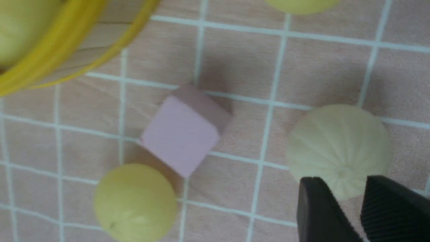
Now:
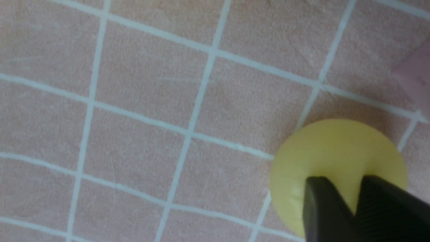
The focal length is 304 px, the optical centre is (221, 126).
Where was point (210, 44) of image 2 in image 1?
[55, 122]
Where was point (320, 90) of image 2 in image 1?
[123, 140]
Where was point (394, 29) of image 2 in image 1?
[151, 98]
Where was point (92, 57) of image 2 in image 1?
out of view
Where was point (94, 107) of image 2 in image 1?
[10, 166]
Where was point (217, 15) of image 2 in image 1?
[53, 105]
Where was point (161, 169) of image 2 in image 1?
[52, 200]
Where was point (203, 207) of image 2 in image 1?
[83, 223]
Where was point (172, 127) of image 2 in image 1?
[50, 173]
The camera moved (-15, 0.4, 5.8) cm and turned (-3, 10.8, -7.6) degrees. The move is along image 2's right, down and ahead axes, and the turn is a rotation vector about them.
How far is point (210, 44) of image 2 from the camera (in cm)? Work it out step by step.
Same point in image 1: (55, 122)
Lens distortion: small
With the camera's turn undone = (55, 122) rotated by (3, -10.8, 7.6) degrees = (-26, 75)
Disparity in x = -26 − 210 = -236 px
Pixels from centre = -26 − 221 = -247 px
Depth = (focal length × move right − pixels from centre × move ahead) / disparity = (304 × (-15) − (-247) × 5.8) / (-236) = (-4560 − (-1432.6)) / (-236) = -3127.4 / (-236) = 13.3 cm
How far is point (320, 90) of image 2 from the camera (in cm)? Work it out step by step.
Same point in image 1: (123, 140)
Lens distortion: small
With the camera's turn undone = (123, 140) rotated by (3, -10.8, 7.6) degrees = (55, 106)
Disparity in x = 55 − 320 = -265 px
Pixels from centre = 55 − 221 = -166 px
Depth = (focal length × move right − pixels from centre × move ahead) / disparity = (304 × (-15) − (-166) × 5.8) / (-265) = (-4560 − (-962.8)) / (-265) = -3597.2 / (-265) = 13.6 cm
